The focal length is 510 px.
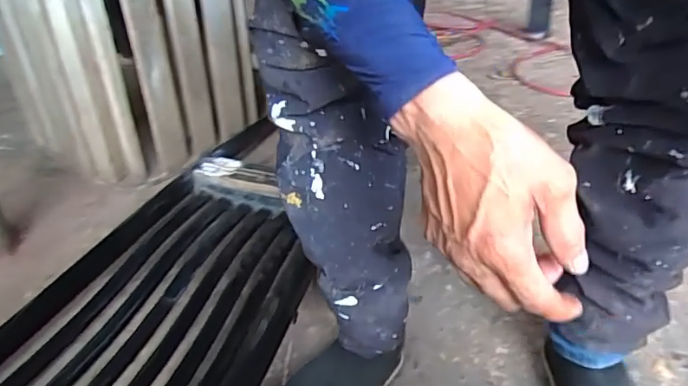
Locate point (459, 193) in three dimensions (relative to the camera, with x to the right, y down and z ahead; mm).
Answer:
(69, 0, 313)

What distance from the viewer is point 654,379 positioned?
2.202ft

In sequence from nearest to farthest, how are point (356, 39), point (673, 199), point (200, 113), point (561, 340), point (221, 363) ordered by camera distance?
point (356, 39)
point (673, 199)
point (561, 340)
point (221, 363)
point (200, 113)

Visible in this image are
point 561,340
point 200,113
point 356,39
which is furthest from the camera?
point 200,113

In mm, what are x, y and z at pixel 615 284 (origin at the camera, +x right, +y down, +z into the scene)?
(269, 90, 528)

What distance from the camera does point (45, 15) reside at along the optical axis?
0.856 metres

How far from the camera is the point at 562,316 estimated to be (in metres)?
0.330

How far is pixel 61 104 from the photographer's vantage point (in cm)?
97.5

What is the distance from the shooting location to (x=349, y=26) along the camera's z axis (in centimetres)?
33.0

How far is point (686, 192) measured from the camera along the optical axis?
443mm

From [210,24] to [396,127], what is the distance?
81.9 centimetres

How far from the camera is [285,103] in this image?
0.450 meters

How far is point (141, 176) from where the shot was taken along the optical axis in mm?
1032

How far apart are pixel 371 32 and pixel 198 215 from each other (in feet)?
2.142

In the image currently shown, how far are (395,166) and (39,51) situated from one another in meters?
0.790

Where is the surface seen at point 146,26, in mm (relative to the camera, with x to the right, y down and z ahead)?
(-370, -311, 913)

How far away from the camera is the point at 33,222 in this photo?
3.104ft

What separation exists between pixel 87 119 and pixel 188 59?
0.232 metres

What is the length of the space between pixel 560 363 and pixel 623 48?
1.337 feet

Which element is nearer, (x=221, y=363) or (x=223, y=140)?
(x=221, y=363)

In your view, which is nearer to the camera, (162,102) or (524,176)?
(524,176)

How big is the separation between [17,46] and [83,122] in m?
0.216
